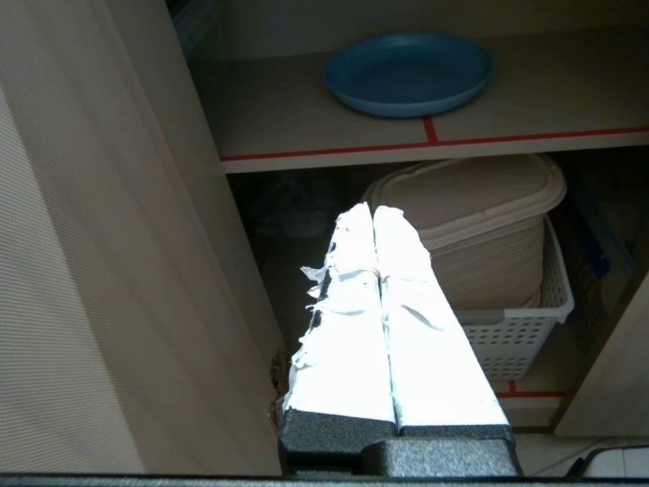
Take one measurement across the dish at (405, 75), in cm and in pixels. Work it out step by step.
Physical size ≈ 19.5 cm
Edges: (323, 75), (493, 75)
Size in pixels = 493 − 323 = 170 px
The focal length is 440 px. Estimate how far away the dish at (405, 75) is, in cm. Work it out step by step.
Depth = focal length × physical size / size in pixels = 440 × 19.5 / 170 = 50.5 cm
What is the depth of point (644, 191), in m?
0.630
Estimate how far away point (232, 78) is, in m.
0.577
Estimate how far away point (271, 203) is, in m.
1.005
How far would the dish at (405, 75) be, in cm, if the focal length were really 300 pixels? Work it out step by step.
Depth = focal length × physical size / size in pixels = 300 × 19.5 / 170 = 34.4 cm
